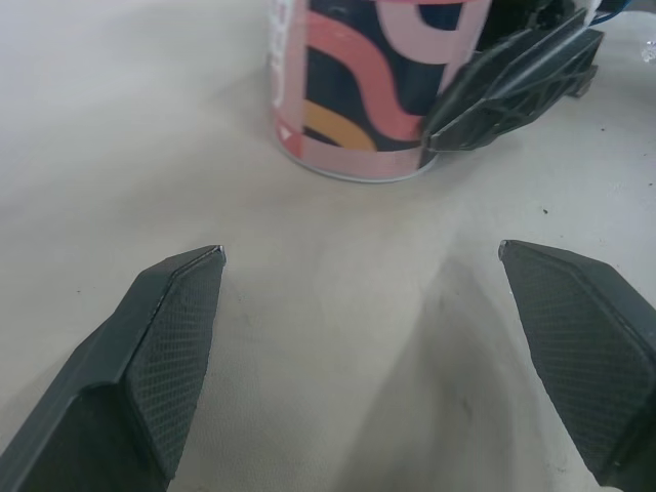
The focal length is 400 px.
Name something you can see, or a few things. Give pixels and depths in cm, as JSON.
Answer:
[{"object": "tube", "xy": [359, 83], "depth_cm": 11.6}]

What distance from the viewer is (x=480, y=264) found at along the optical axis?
0.129m

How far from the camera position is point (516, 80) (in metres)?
0.116

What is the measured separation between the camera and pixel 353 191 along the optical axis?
0.482 ft

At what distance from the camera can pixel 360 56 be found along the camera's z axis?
0.362 feet

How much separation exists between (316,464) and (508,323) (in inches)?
2.62

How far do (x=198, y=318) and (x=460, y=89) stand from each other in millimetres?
94

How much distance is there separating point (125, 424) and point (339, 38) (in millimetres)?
101

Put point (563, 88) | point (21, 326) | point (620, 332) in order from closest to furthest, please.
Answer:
point (620, 332) → point (21, 326) → point (563, 88)

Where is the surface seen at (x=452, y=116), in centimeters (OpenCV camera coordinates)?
(3.6, -3.7, 11.6)

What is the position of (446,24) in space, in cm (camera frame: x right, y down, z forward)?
(3.0, -5.7, 10.4)

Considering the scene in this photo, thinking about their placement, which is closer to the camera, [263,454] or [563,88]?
[263,454]

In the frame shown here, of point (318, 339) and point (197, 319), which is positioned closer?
point (197, 319)

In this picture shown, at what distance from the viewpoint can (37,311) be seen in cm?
10.4

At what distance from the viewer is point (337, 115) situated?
0.125 metres

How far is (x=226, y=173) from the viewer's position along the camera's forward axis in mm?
146

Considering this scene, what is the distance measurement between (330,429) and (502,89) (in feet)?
0.335

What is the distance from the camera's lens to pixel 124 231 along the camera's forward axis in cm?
12.5
